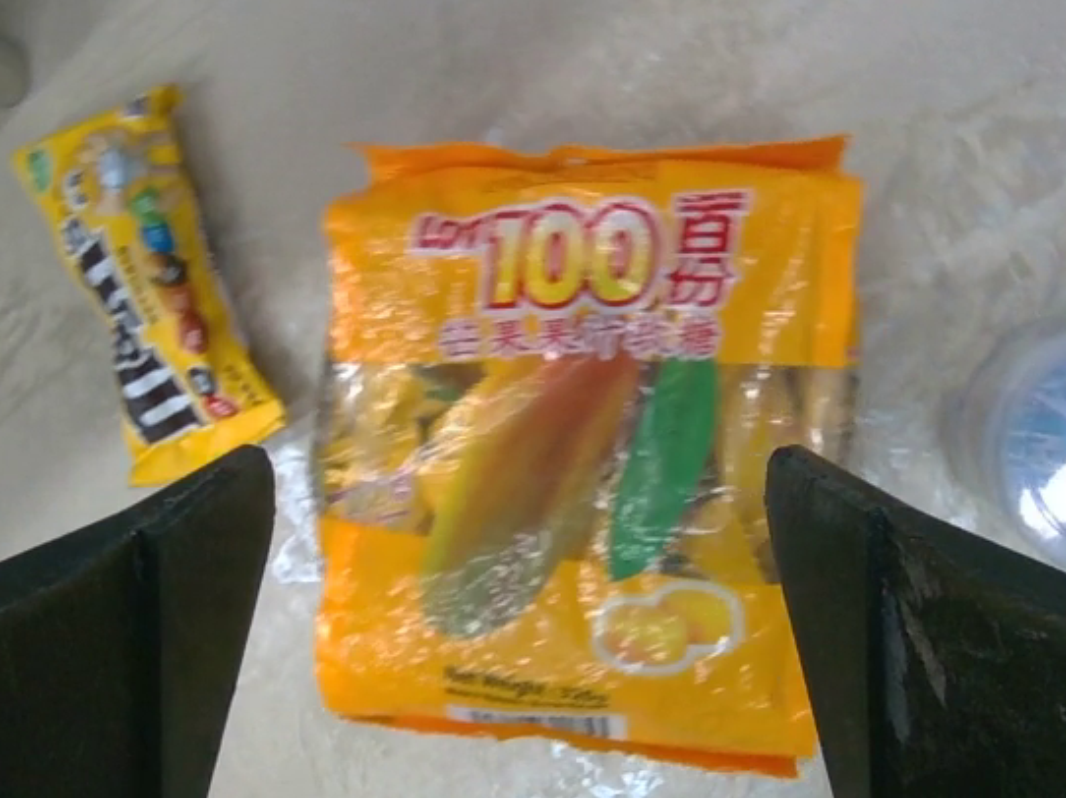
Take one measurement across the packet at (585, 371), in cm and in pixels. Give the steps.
Real span ~ 14.6 cm
Edges: (570, 739), (595, 149)
Apparent span = sqrt((595 - 570)**2 + (739 - 149)**2) = 591 px
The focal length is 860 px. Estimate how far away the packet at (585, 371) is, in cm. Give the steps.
Depth = focal length * real span / apparent span = 860 * 14.6 / 591 = 21.2 cm
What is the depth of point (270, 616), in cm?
30.3
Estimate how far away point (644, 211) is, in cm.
20.0
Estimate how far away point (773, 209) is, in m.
0.192
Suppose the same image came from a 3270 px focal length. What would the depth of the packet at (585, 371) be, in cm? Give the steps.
Depth = focal length * real span / apparent span = 3270 * 14.6 / 591 = 80.8 cm
